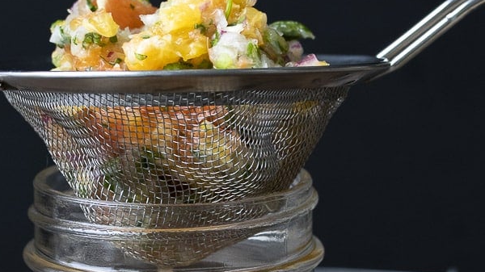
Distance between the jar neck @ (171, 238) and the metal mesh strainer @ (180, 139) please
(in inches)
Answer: 1.0 inches
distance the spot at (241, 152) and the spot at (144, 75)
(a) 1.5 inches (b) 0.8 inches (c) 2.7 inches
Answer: (a)
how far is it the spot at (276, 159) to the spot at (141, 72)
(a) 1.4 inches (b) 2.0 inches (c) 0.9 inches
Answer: (b)
